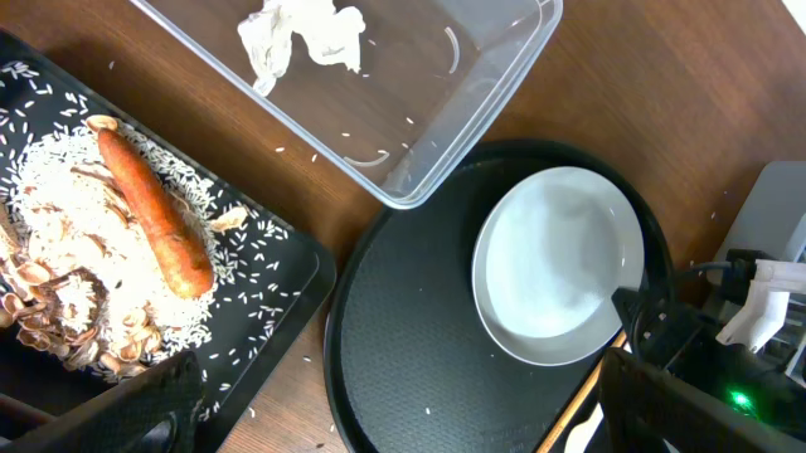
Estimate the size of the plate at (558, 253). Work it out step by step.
True span ≈ 18.9 cm
Opposite edges: (514, 357), (598, 174)
Apparent span = √((598 - 514)² + (357 - 174)²) = 201 px
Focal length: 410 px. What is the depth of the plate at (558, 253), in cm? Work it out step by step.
Distance = focal length × true span / apparent span = 410 × 18.9 / 201 = 38.6 cm
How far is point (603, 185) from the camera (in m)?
0.392
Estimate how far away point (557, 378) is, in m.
0.409
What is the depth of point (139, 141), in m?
0.285
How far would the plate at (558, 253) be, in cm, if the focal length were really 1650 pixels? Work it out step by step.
Distance = focal length × true span / apparent span = 1650 × 18.9 / 201 = 155.1 cm
